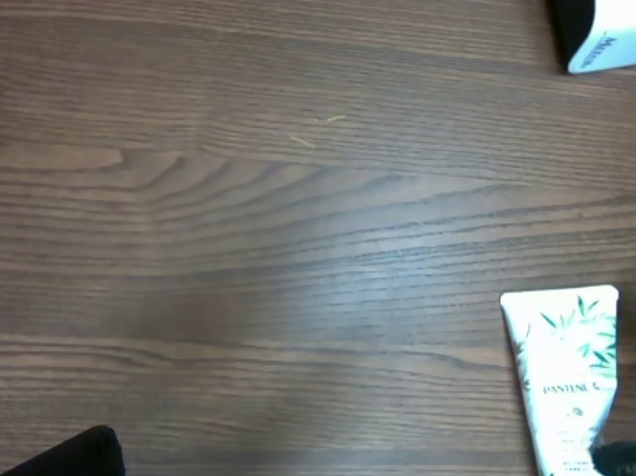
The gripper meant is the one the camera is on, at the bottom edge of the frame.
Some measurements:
Tool tip moves 10 centimeters along its heading. Still short of the tube afterwards? Return a boolean. True
Am I to the right of the tube, meaning I should slide left? Return a boolean. False
